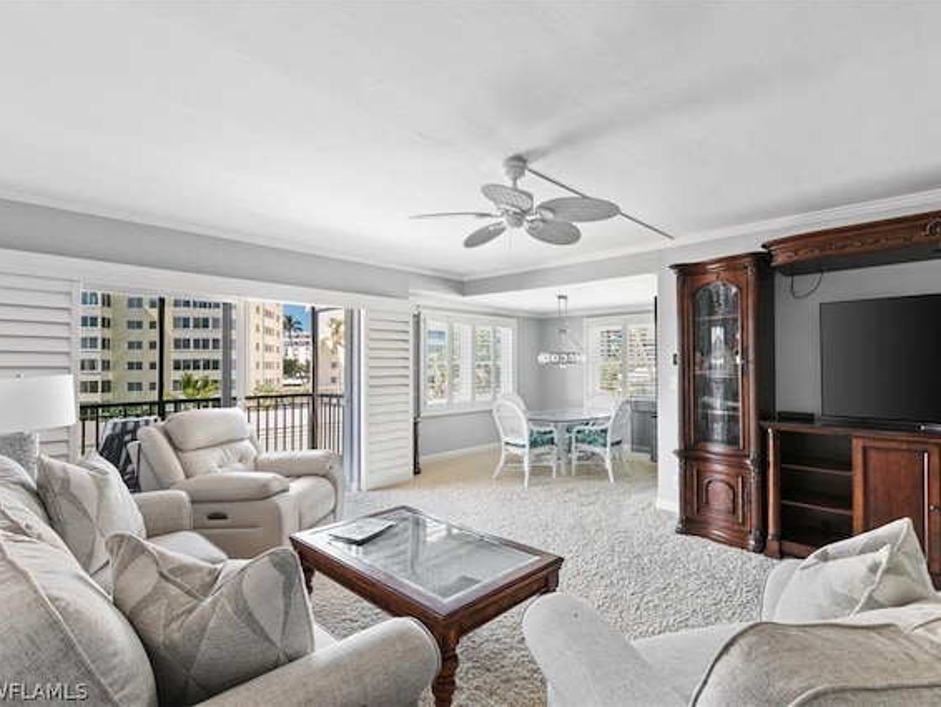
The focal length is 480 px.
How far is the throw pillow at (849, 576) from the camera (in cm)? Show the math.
Endpoints: (761, 607), (925, 556)
Real size ≈ 39.6 cm
Size in the image = √((925 − 761)² + (607 − 556)²) = 172 px
Distance from the camera = focal length × real size / size in the image = 480 × 39.6 / 172 = 110.5 cm
